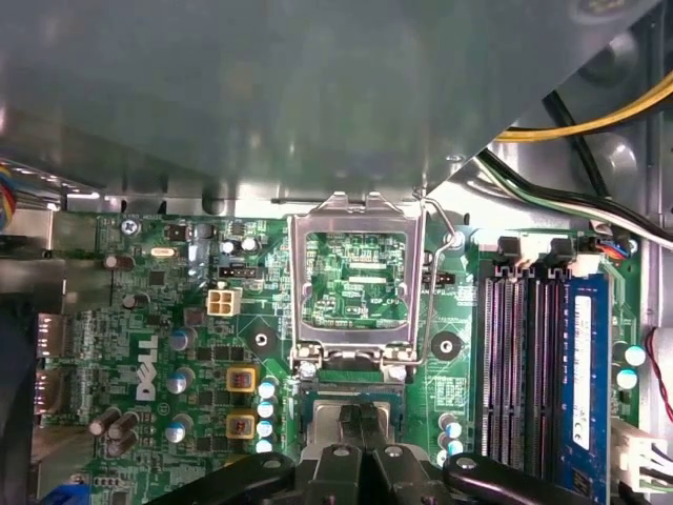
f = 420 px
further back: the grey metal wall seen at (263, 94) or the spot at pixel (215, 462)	the spot at pixel (215, 462)
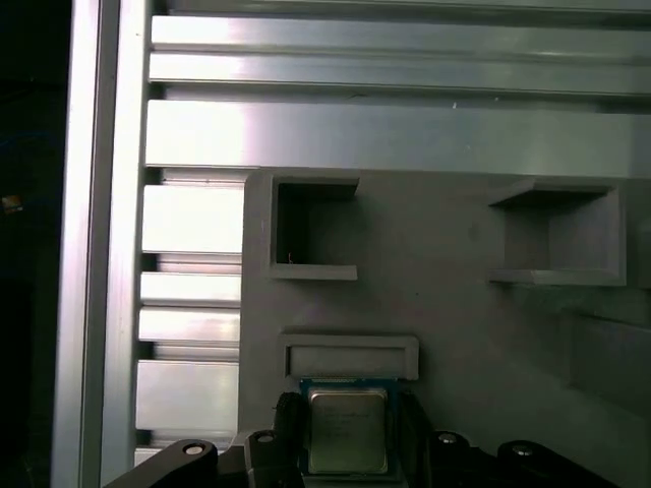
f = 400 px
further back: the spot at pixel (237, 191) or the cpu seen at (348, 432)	the spot at pixel (237, 191)
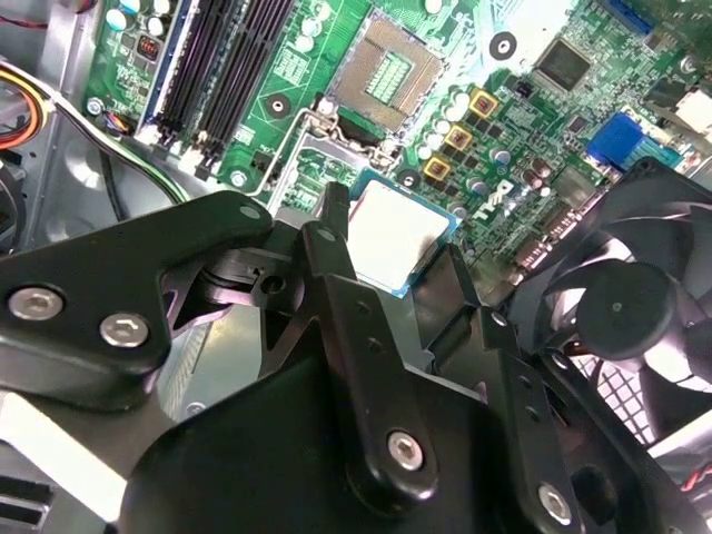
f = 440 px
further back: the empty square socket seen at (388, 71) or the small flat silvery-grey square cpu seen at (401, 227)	the empty square socket
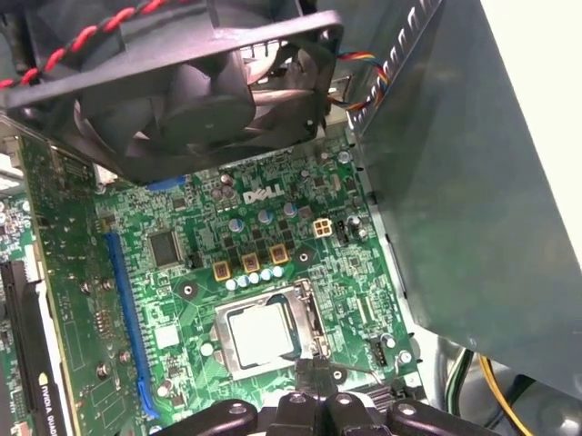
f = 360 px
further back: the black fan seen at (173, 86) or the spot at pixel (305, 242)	the spot at pixel (305, 242)
